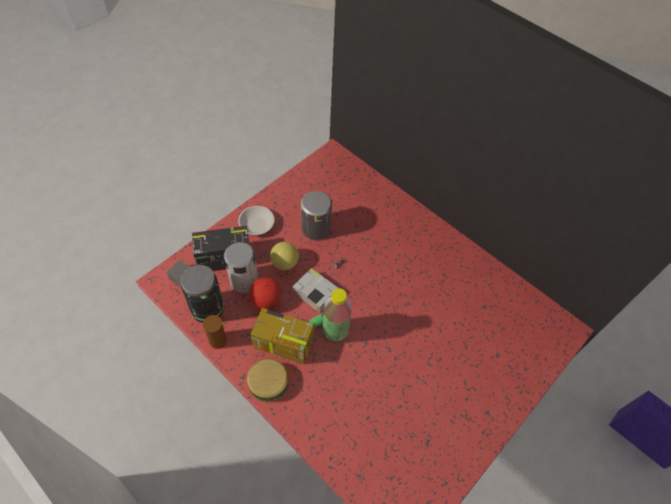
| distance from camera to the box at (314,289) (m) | 1.28 |
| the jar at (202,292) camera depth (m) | 1.15 |
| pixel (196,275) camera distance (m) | 1.16 |
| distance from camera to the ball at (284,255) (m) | 1.29 |
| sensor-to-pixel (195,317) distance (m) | 1.24 |
